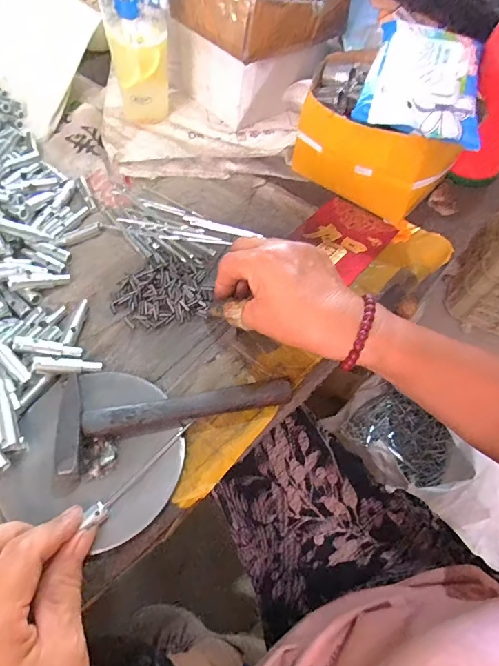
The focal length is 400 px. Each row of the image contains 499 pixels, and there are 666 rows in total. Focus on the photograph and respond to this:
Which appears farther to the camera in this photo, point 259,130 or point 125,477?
point 259,130

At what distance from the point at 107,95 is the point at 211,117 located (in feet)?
0.47

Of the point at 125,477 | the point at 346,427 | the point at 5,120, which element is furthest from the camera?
the point at 346,427

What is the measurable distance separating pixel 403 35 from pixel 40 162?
16.00 inches

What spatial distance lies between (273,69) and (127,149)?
0.650 feet

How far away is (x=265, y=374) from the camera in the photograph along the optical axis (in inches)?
13.43

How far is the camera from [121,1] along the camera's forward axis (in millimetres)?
412

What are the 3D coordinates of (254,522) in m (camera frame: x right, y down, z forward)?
(0.005, 0.198, 0.421)

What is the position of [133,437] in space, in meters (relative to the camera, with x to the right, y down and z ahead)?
(-0.086, 0.077, 0.298)

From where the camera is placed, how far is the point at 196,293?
0.38 metres

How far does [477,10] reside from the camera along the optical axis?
18.47 inches

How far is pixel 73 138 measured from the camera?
0.49 m

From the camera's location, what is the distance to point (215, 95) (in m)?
0.53

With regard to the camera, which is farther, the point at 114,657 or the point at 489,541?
the point at 489,541

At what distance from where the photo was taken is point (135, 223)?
421mm

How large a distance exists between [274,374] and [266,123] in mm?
377

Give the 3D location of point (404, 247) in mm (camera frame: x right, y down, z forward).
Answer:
(167, -92, 433)

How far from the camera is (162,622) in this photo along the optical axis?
26.20 inches

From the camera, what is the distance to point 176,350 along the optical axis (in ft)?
1.16

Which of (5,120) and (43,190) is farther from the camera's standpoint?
(5,120)

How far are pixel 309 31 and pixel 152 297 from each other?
0.34 meters

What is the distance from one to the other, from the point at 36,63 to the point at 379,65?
438 mm

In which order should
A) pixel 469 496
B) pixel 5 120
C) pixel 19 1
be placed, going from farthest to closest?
pixel 469 496 > pixel 19 1 > pixel 5 120
